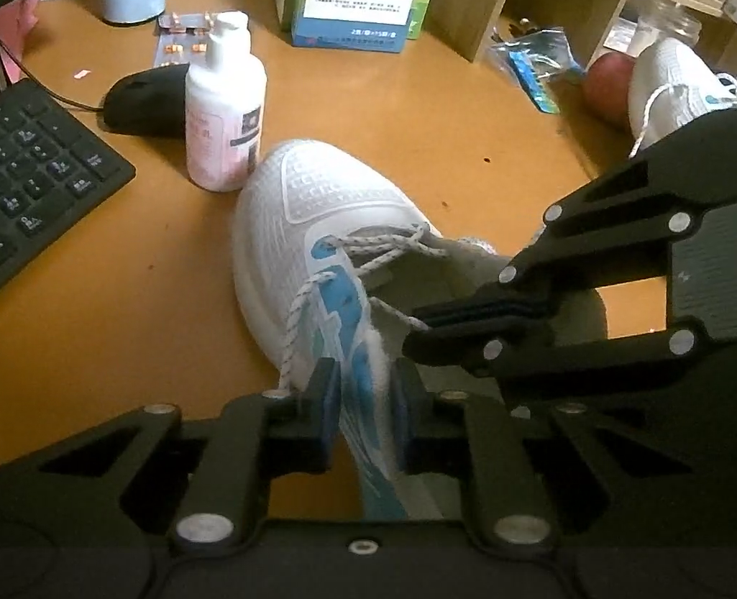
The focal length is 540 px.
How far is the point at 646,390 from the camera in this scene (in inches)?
4.72

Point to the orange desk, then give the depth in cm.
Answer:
[131,358], 24.5 cm

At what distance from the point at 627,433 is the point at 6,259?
0.285 meters

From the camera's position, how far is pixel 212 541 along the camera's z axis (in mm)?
58

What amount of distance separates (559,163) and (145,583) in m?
0.425

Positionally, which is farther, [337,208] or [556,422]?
[337,208]

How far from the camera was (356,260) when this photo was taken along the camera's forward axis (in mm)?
218

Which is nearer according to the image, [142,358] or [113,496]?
[113,496]

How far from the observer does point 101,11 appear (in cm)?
39.1

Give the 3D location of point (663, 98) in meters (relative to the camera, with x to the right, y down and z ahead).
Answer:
(0.239, -0.156, 0.363)

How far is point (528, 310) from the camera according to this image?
16.9 centimetres

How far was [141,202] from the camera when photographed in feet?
0.980

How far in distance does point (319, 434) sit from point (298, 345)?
4.25 inches

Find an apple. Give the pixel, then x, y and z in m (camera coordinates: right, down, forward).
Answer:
(609, 88), at (0.222, -0.188, 0.427)

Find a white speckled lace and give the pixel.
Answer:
[291,328]

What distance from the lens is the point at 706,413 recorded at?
10.5cm

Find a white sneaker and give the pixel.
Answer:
(303, 207)

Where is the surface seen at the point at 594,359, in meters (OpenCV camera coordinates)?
(0.060, 0.017, 0.134)

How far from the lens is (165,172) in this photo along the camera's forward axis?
0.315 metres

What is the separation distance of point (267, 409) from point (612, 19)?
1.793 feet

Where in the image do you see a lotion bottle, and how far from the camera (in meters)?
(224, 106), 0.263 meters

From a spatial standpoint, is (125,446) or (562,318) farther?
(562,318)
